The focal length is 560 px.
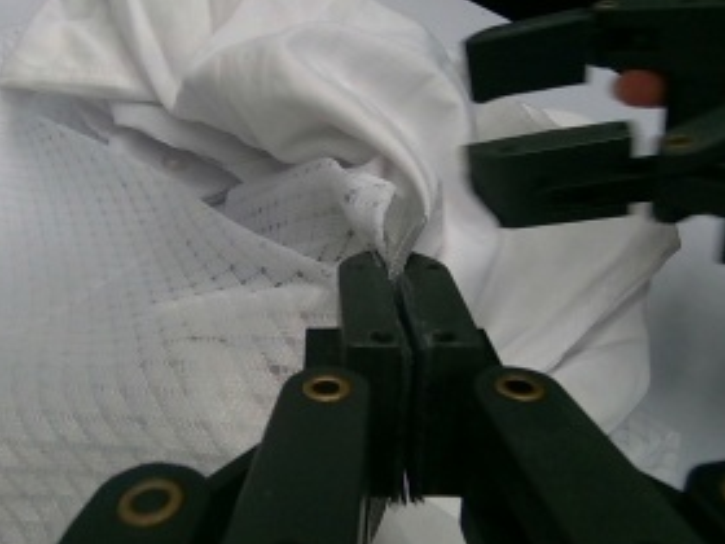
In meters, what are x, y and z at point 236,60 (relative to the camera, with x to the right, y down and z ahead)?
(-0.039, -0.066, 0.172)

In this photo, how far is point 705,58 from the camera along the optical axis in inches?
6.72

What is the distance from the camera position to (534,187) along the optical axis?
127mm

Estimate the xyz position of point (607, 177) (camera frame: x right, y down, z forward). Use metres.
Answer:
(0.051, -0.020, 0.120)

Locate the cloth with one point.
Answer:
[389, 221]

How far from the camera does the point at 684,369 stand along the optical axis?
0.23m

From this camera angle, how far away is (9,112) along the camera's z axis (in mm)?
239

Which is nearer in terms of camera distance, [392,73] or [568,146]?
[568,146]

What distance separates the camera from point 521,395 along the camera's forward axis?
7.3 centimetres

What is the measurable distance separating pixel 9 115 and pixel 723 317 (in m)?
0.33

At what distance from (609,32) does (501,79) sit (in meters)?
0.04

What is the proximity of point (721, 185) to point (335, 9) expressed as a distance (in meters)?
0.12

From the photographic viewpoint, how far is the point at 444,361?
0.250ft

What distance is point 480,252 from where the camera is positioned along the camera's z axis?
5.87 inches

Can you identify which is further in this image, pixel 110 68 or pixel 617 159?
pixel 110 68

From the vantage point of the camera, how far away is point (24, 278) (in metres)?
0.19

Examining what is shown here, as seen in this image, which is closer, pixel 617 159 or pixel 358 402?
pixel 358 402

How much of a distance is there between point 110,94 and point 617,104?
1.000ft
